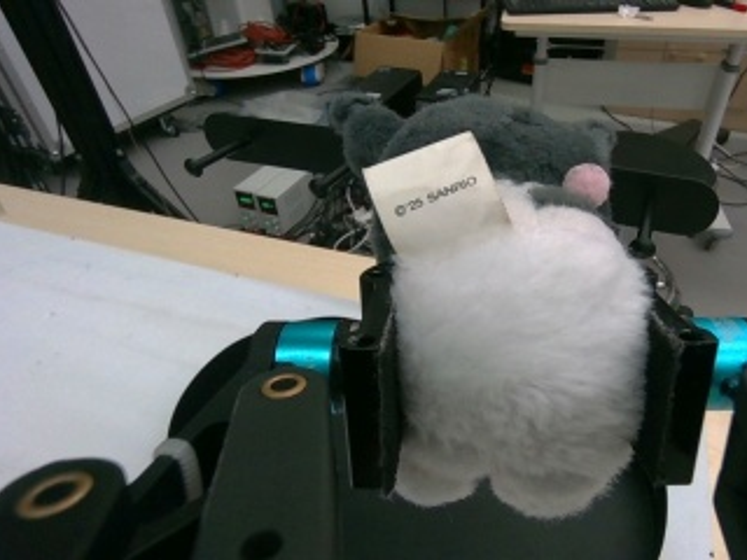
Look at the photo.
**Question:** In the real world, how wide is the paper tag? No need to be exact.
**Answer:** About 0.02 m across.

